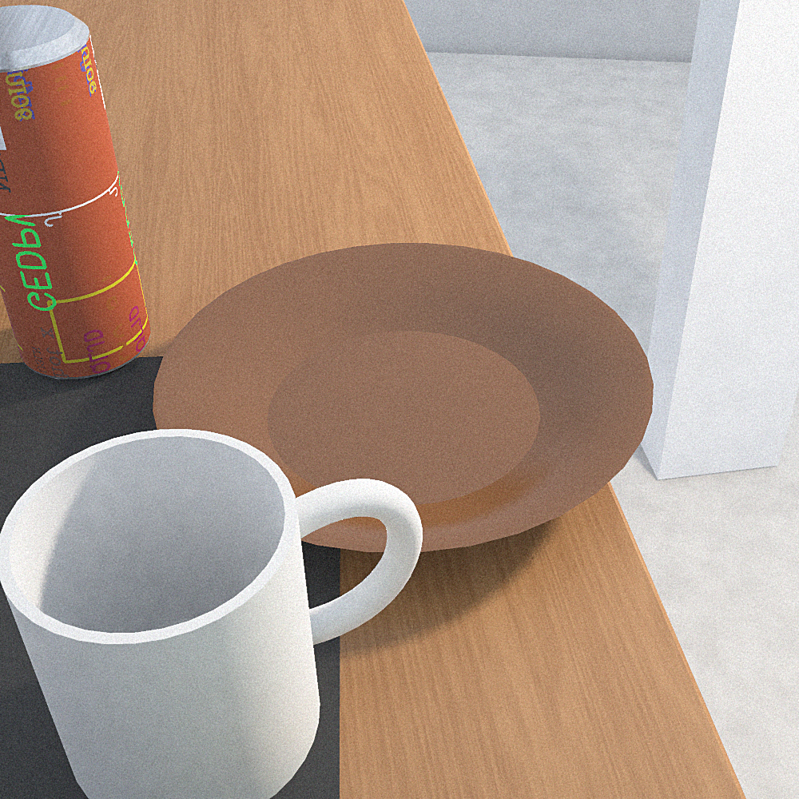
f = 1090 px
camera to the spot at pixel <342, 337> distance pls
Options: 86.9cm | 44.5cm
44.5cm
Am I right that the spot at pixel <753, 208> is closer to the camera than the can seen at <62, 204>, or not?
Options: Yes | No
No
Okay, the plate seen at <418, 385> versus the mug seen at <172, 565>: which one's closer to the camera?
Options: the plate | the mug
the mug
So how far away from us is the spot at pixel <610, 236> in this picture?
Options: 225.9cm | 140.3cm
225.9cm
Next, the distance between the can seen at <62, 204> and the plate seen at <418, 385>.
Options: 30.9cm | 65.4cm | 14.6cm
14.6cm
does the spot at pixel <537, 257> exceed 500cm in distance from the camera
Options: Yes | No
No
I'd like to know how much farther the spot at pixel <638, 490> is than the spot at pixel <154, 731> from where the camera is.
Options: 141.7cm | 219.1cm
141.7cm
